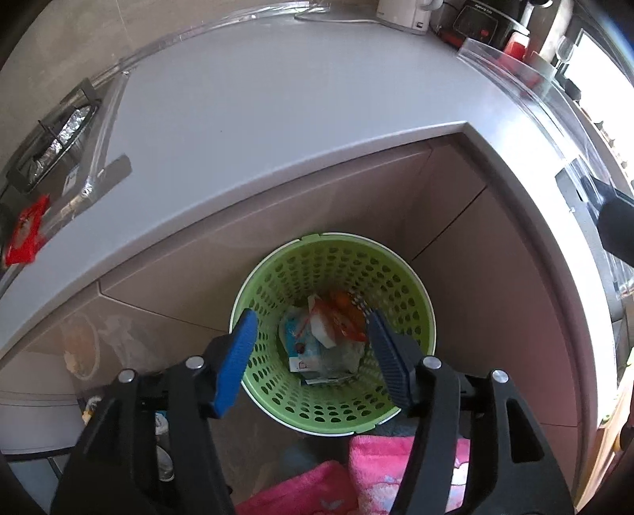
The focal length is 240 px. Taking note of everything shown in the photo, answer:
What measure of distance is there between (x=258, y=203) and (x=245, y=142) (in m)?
0.061

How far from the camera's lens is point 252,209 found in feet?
0.743

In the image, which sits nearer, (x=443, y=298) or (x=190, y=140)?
(x=190, y=140)

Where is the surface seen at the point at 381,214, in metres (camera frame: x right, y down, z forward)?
(0.113, -0.073, 0.389)

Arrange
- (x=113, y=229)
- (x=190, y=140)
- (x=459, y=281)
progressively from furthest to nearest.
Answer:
(x=459, y=281), (x=190, y=140), (x=113, y=229)

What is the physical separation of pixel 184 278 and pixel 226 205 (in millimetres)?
138

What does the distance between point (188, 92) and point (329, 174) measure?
0.728 feet

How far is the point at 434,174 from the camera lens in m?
0.325

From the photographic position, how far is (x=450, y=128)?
0.228 m

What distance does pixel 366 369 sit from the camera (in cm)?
45.1

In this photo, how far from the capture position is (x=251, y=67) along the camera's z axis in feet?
0.834

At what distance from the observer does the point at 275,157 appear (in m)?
0.186

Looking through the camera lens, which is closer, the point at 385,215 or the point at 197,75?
the point at 197,75

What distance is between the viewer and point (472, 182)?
0.277 meters

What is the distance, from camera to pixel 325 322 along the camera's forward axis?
17.23 inches

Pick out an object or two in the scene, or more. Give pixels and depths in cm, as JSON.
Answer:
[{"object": "green basket", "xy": [400, 277], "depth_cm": 33.1}]

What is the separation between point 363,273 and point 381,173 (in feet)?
0.584

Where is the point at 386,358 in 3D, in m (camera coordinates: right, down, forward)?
(0.029, 0.039, 0.087)
